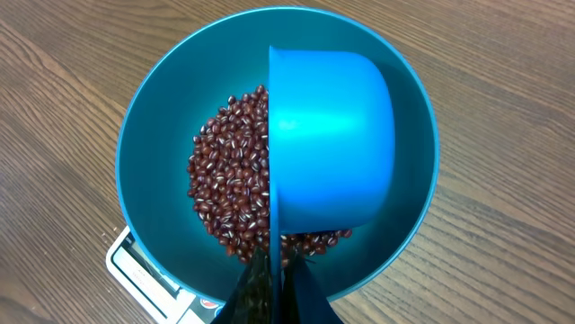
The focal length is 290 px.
**Question:** distance the surface at column 150, row 144 and the surface at column 152, row 39
Use cm. Tell me briefly.
**Answer:** Looks like 18.9 cm.

**Question:** Give me the range from the camera to the surface at column 150, row 144. Use cm. Tell me briefly.
**Answer:** Its depth is about 17.8 cm.

**Question:** Now find how far the surface at column 86, row 298 is from the surface at column 278, row 167. Use cm. Tell me briefly.
**Answer:** My estimate is 23.3 cm.

**Question:** Farther one, the surface at column 278, row 167 or the surface at column 86, row 298? Tell me briefly.
**Answer:** I think the surface at column 86, row 298.

**Question:** Which is closest to the camera between the surface at column 413, row 233 and the surface at column 162, row 48? Tell me briefly.
**Answer:** The surface at column 413, row 233 is closer to the camera.

**Question:** Estimate, in the real 3D scene, the distance from the surface at column 162, row 48 to the surface at column 128, row 51. Use cm. Tell me briefly.
**Answer:** The distance is about 3.7 cm.

**Question:** Camera distance of the surface at column 152, row 39 in cm? Tell me briefly.
**Answer:** It's roughly 31.1 cm from the lens.

